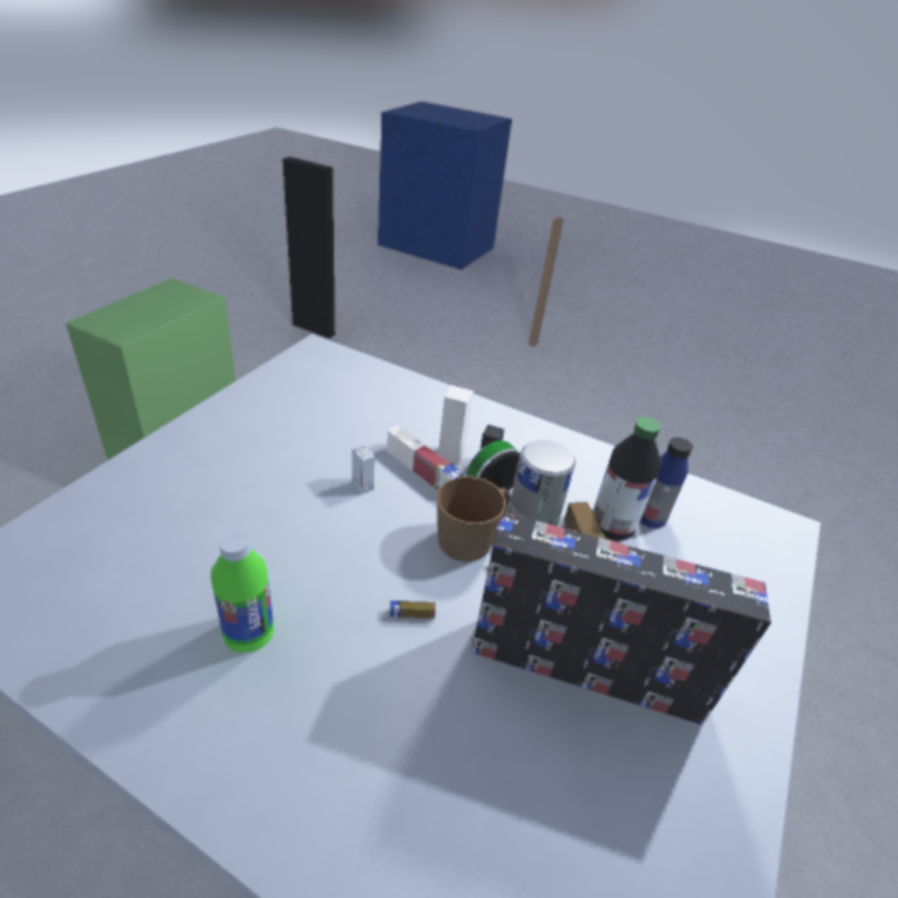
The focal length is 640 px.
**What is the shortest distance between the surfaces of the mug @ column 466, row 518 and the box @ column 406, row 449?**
4.1 centimetres

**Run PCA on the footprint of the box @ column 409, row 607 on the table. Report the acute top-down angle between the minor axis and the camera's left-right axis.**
83 deg

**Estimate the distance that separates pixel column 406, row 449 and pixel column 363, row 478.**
9.2 centimetres

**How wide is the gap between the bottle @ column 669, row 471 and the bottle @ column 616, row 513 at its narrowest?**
1.0 centimetres

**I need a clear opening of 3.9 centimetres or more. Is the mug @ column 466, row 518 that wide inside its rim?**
yes

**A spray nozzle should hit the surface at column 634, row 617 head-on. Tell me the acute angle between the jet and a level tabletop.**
0 deg

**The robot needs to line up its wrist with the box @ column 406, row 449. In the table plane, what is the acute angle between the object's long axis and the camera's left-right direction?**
46 deg

